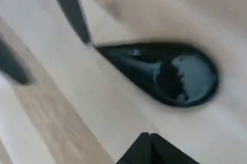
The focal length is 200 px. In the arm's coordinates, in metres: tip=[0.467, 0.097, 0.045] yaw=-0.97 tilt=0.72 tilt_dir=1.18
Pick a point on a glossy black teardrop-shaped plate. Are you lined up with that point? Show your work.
Glossy black teardrop-shaped plate: at (170, 73)
Spot straight below the gripper: (172, 144)
Offset right in the image ≈ 0.001 m
Offset up in the image ≈ 0.055 m
Image right, in the arm's axes = (cos(yaw), sin(yaw)) = (cos(-0.97), sin(-0.97)) = (0.565, -0.825)
Image up, in the arm's axes = (-sin(yaw), cos(yaw)) = (0.825, 0.565)
Move = offset right × image right + offset up × image up = 0.001 × (0.565, -0.825) + 0.055 × (0.825, 0.565) = (0.046, 0.030) m
New position = tip + move = (0.467, 0.097) + (0.046, 0.030) = (0.513, 0.127) m
Length of the move = √(0.046² + 0.030²) = 0.055 m
Lined up (within 0.02 m)? 0.055 ≥ 0.02, so no
